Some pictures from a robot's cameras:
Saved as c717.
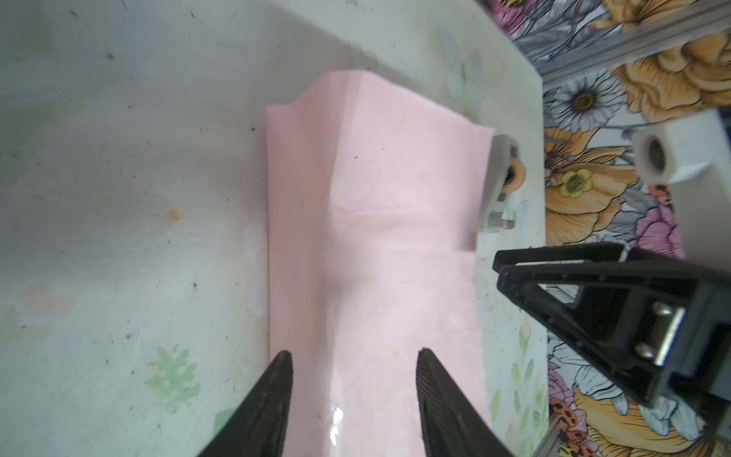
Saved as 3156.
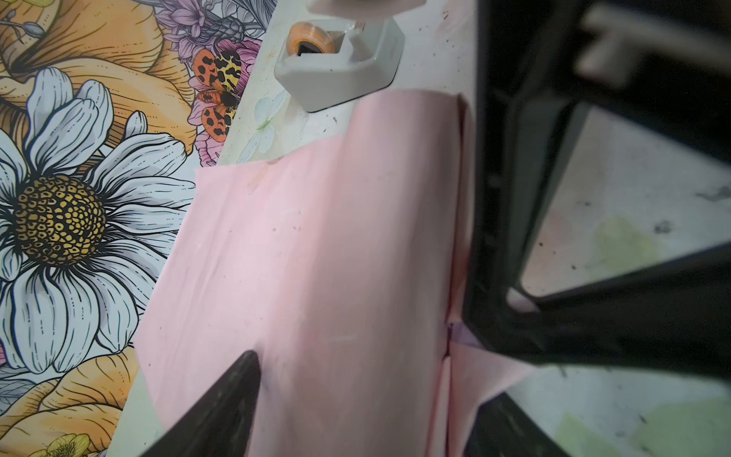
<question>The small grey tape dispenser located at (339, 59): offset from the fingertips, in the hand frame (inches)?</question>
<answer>0.4 left, 4.1 up, 7.4 forward</answer>
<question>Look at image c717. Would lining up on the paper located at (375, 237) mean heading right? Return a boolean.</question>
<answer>True</answer>
